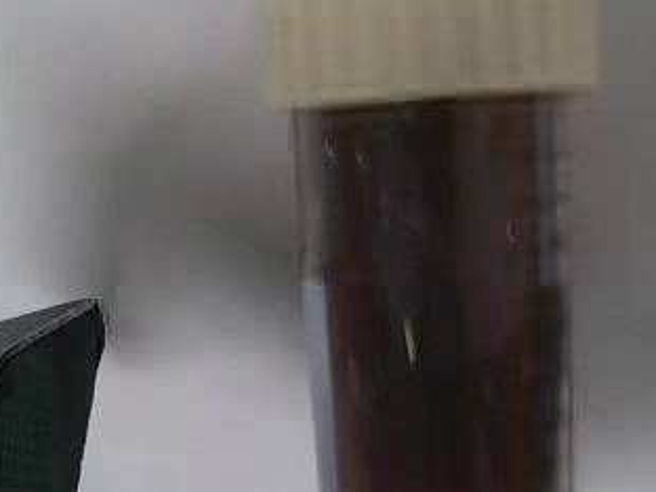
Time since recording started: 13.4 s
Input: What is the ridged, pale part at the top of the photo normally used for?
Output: It is a cap, normally used to close a container.
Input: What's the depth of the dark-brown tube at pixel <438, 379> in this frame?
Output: 7.8 cm
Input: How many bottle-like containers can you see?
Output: Just one
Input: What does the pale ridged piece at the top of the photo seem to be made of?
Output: It seems to be made of plastic.
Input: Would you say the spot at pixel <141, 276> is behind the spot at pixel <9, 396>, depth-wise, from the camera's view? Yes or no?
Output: yes
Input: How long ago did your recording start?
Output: 13.4 s ago
